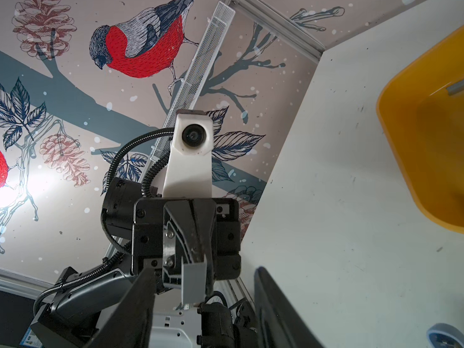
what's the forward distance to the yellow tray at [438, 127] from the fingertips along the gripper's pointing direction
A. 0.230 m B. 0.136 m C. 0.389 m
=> A
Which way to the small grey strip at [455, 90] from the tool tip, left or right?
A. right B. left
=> A
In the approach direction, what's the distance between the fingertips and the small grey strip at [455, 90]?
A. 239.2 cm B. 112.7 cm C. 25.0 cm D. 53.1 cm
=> C
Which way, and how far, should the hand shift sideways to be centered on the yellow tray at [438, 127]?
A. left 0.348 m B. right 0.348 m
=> B
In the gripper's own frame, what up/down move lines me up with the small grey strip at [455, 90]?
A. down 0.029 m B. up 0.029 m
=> B
